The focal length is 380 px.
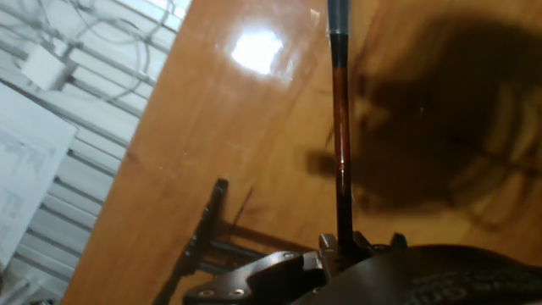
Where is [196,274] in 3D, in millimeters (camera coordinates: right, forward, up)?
(-111, 534, -168)

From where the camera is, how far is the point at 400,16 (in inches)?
17.27

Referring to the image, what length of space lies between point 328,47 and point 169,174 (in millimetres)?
257

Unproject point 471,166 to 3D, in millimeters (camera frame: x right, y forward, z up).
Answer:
(241, 476, -15)

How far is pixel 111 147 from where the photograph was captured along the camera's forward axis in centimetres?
50.0

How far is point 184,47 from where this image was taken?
0.460 meters

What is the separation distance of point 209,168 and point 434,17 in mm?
322

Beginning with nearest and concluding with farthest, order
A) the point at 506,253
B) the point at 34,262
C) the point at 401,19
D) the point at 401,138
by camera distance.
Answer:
the point at 401,19
the point at 401,138
the point at 506,253
the point at 34,262

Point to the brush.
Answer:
[340, 145]

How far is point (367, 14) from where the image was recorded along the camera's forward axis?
440 millimetres

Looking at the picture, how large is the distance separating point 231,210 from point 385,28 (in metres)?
0.295

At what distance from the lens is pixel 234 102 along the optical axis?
0.473m

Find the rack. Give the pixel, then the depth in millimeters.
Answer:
(206, 233), 427 millimeters

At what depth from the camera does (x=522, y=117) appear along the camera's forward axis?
45.8cm

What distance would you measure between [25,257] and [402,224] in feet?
1.723

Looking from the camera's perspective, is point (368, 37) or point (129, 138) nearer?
point (368, 37)

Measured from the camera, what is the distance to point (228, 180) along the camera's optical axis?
49.8cm

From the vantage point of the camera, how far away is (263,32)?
0.451 meters

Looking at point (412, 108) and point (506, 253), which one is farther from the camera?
point (506, 253)
